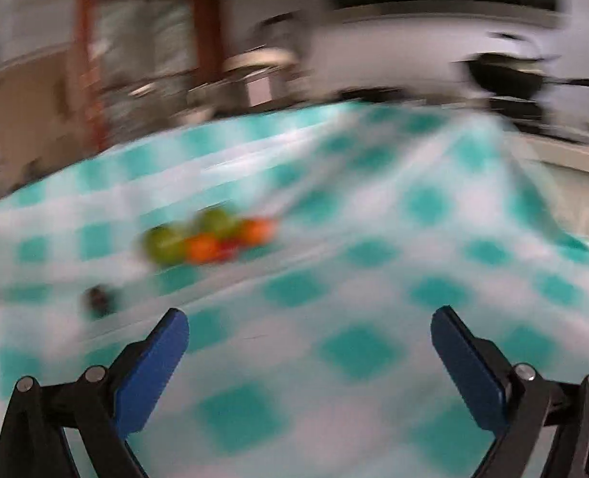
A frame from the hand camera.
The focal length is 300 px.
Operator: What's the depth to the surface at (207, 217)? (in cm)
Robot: 38.5
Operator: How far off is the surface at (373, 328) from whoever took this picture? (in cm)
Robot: 24.9
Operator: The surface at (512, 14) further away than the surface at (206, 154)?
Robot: yes
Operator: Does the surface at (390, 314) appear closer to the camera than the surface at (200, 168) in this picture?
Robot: yes
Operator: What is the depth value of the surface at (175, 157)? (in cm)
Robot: 43.4
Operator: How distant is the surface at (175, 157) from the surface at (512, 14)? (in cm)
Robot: 111.4
